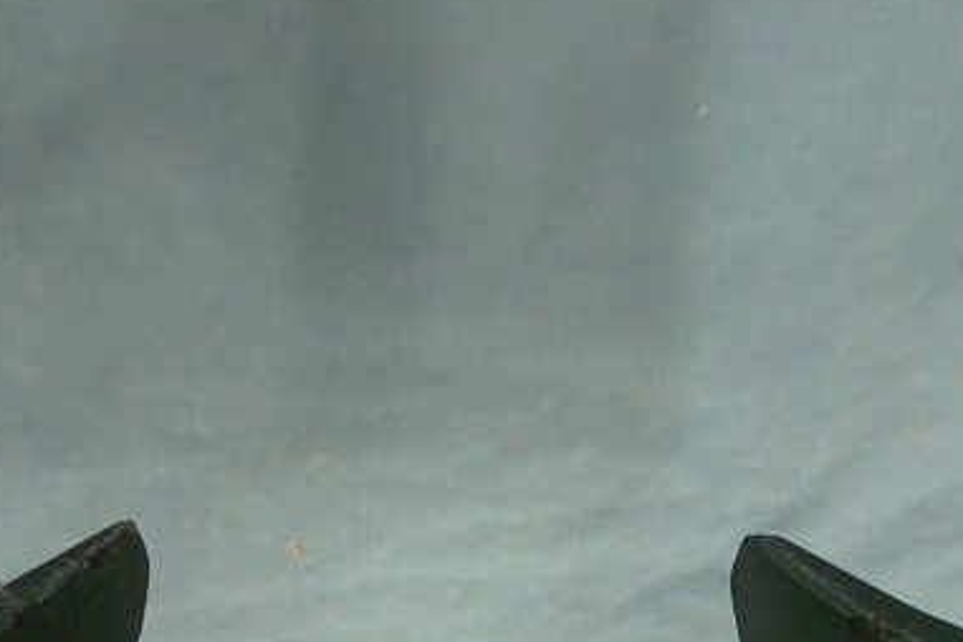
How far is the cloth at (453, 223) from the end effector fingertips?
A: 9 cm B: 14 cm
A
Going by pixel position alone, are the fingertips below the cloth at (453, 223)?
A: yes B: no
A
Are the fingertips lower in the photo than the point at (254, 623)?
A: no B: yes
A
